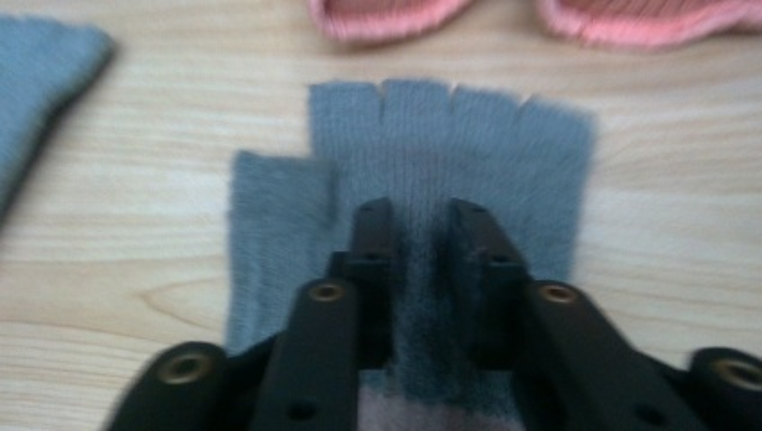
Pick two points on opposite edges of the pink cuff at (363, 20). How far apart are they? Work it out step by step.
Actual size ≈ 5.0 cm
Edges: (315, 20), (446, 20)
Apparent size = 446 - 315 = 131 px
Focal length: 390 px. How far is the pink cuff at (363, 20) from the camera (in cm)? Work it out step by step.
Depth = focal length * actual size / apparent size = 390 * 5.0 / 131 = 14.9 cm
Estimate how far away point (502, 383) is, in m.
0.083
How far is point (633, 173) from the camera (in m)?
0.128
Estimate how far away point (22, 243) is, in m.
0.136
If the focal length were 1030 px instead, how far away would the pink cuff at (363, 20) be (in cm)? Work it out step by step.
Depth = focal length * actual size / apparent size = 1030 * 5.0 / 131 = 39.3 cm
